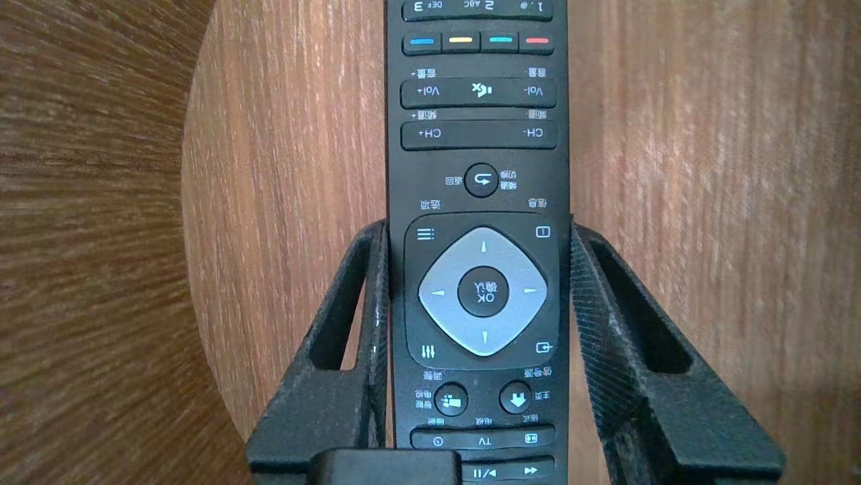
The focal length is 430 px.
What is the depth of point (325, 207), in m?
0.15
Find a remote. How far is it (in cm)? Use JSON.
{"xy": [479, 135], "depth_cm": 11.2}
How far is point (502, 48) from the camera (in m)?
0.11
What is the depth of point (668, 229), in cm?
15.2
